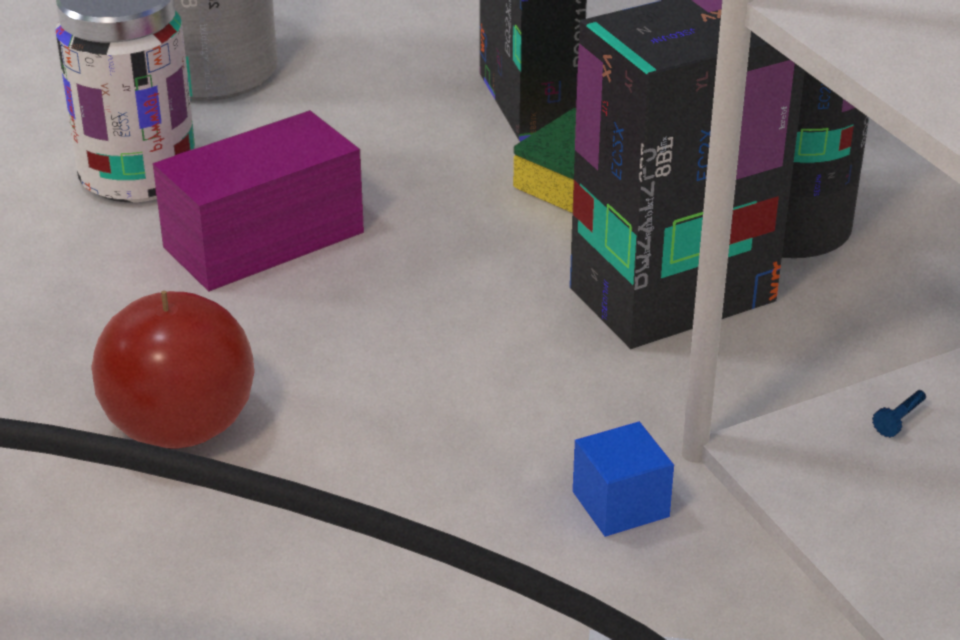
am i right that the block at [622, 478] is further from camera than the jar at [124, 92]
No.
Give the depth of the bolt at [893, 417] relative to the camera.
About 83.9 centimetres.
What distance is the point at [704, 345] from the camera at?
About 80.7 centimetres.
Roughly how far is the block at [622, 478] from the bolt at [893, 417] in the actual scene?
About 14.3 centimetres.
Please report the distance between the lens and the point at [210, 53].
About 110.3 centimetres.
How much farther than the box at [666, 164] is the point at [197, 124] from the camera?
About 24.4 centimetres.
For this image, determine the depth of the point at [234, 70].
About 111.5 centimetres.
